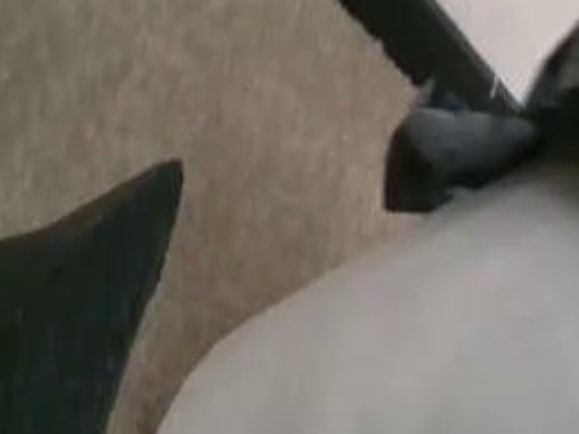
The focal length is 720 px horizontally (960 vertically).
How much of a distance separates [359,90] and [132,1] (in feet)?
0.600

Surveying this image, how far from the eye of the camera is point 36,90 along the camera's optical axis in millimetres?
337

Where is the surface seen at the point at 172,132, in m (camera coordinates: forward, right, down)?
(0.387, -0.059, -0.033)

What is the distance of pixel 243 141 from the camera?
42.3cm

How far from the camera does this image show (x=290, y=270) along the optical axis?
0.429m

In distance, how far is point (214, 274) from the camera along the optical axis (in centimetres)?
38.6

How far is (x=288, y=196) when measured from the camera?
1.450 ft

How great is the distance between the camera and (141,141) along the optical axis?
1.220 feet

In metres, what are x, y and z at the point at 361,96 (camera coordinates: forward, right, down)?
(0.513, 0.053, -0.065)

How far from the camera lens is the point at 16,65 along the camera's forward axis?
33.2 cm

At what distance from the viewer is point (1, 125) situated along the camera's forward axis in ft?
1.053

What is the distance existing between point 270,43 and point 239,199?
89 mm

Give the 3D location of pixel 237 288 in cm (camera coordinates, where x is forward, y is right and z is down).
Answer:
(39.4, -2.6, 2.8)

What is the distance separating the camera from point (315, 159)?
1.528 ft
